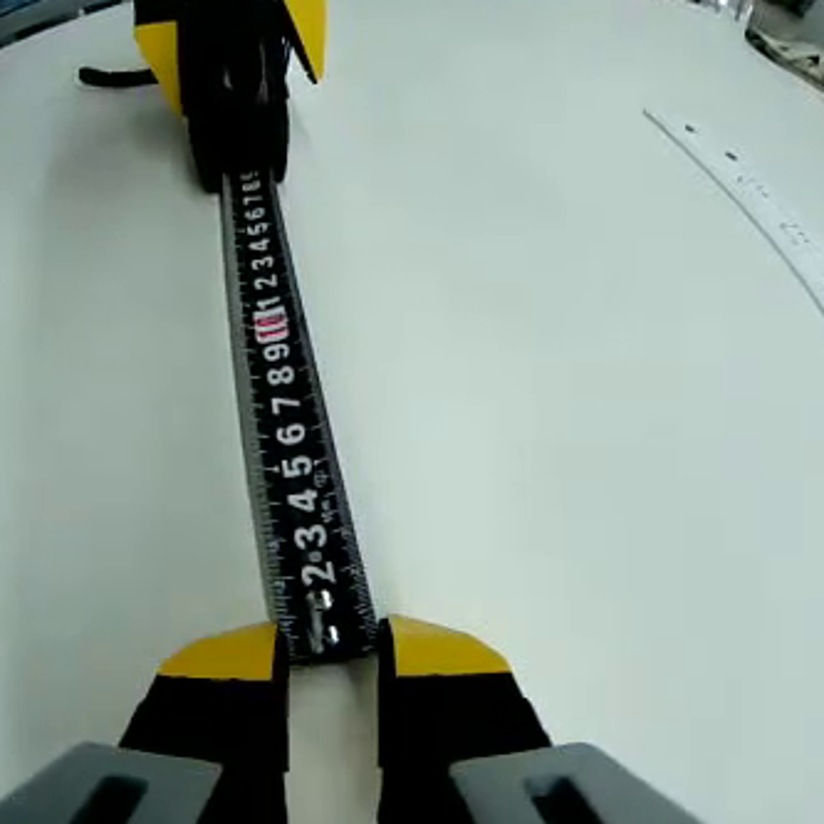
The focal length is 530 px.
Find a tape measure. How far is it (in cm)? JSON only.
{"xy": [315, 577], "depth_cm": 11.9}
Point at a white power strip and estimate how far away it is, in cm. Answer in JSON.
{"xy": [728, 169], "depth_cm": 24.9}
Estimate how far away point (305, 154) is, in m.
0.242
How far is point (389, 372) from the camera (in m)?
0.171
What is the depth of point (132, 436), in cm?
16.0
